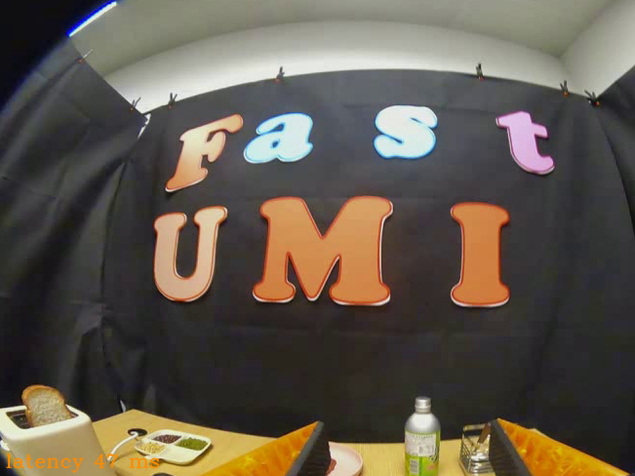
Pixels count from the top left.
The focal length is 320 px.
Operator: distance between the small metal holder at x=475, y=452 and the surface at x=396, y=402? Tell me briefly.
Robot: Best guess: 32.7 centimeters.
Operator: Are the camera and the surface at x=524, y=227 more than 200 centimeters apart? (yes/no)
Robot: No
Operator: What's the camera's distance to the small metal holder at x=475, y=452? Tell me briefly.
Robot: 38.1 centimeters, roughly.
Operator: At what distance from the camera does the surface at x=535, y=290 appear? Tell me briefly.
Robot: Roughly 70.0 centimeters.
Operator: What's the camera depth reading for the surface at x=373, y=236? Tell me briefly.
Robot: About 85.1 centimeters from the camera.
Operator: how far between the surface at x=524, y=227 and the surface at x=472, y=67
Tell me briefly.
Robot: Looks like 101.0 centimeters.
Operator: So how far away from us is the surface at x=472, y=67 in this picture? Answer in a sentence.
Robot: It's about 118.1 centimeters away.
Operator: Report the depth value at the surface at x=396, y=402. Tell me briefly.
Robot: About 69.6 centimeters from the camera.
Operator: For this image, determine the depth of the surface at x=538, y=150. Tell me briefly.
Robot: Depth: 83.9 centimeters.
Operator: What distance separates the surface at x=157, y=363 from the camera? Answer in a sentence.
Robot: It's 95.7 centimeters away.
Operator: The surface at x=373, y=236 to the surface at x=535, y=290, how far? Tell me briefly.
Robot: Roughly 47.4 centimeters.
